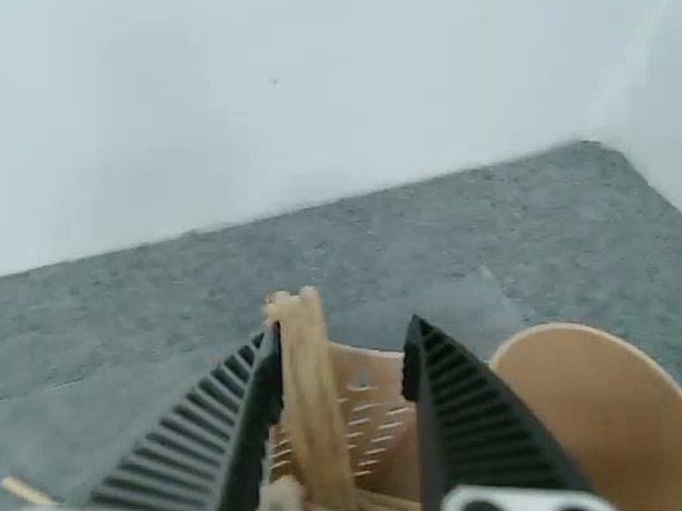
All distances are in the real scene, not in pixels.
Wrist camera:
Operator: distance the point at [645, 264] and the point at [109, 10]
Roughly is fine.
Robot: About 20 inches.
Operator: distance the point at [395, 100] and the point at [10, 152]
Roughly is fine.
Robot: About 11 inches.
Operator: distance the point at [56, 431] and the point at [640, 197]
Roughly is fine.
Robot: About 24 inches.
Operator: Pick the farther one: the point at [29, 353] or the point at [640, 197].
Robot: The point at [640, 197].
